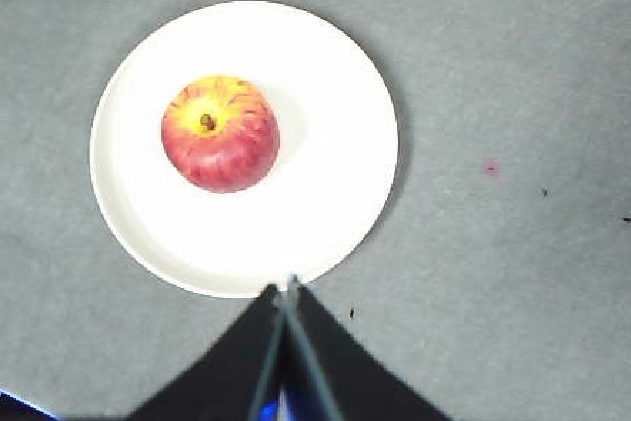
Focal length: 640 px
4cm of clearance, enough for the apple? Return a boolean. false
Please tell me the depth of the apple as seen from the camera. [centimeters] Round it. Roughly 38cm.
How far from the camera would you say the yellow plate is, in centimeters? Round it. Roughly 43cm.
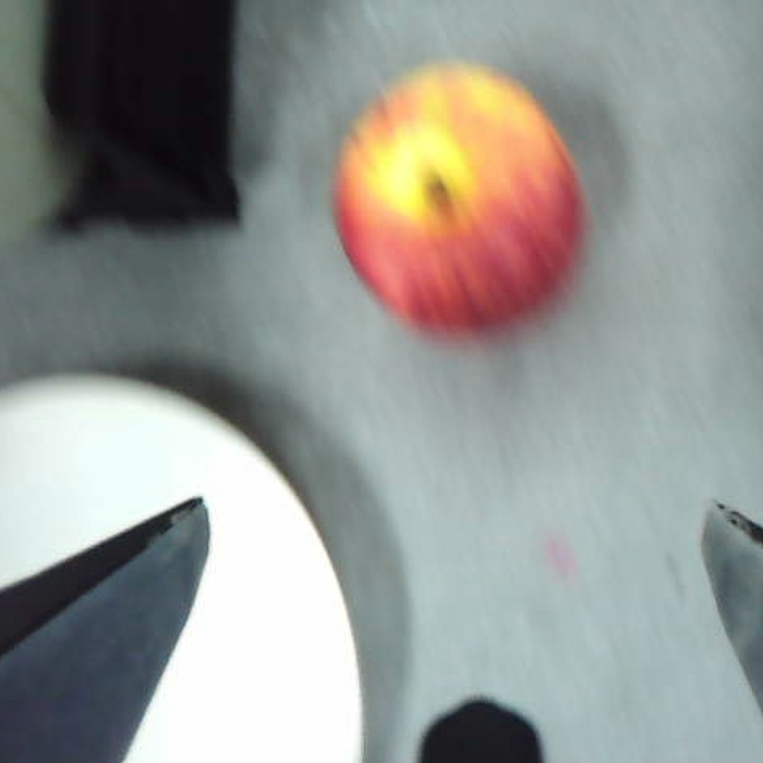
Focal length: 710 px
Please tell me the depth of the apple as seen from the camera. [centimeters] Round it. Roughly 19cm.
